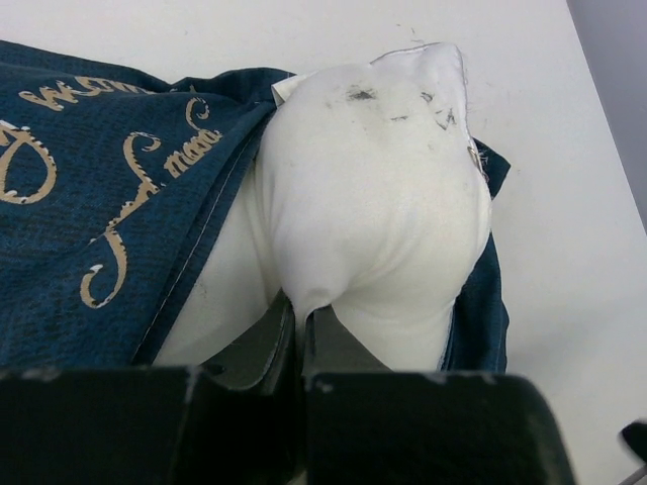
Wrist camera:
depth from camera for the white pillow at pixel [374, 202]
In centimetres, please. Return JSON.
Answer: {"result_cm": 14.8}
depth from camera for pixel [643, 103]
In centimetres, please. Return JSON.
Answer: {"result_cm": 52.0}
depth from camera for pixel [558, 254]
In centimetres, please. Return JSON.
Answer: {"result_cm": 44.5}
